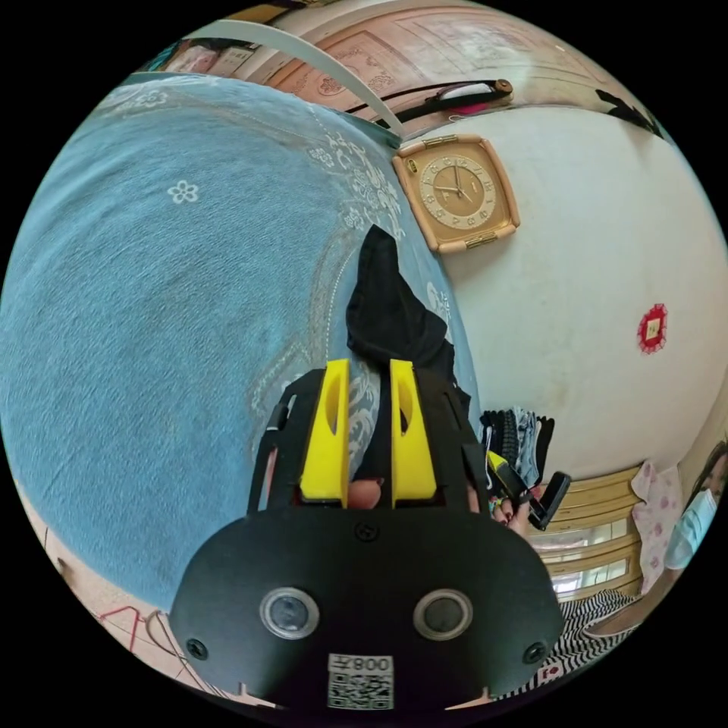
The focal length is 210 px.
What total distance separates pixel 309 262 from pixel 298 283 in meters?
0.038

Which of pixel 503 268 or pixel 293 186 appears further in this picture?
pixel 503 268

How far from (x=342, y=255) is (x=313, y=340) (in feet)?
0.501

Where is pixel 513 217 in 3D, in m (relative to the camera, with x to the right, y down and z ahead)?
(0.586, -0.622, 0.613)

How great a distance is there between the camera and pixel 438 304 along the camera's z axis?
70.0cm

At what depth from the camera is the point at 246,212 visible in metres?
0.160

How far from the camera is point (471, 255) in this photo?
0.856 meters

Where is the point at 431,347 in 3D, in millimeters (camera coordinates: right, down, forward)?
(151, -56, 503)

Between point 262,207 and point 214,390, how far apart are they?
0.644 ft

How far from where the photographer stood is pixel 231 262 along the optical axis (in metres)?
0.150

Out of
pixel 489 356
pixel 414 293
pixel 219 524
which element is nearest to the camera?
pixel 219 524

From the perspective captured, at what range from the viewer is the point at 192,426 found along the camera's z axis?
0.115 metres

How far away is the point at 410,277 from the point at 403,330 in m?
0.197

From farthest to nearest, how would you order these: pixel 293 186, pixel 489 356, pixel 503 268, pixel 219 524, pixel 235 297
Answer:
pixel 489 356, pixel 503 268, pixel 293 186, pixel 235 297, pixel 219 524

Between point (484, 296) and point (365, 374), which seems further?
point (484, 296)

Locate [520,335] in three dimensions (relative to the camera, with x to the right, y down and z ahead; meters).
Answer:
(0.829, -0.191, 0.985)

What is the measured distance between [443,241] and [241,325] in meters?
0.841

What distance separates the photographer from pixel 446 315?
0.762 m

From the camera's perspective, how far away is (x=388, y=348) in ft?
1.132

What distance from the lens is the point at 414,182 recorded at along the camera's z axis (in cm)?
61.1

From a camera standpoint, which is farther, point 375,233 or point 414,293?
point 414,293

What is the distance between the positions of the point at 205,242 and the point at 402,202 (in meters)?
0.674

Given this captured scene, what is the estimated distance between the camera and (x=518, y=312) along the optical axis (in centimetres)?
91.5
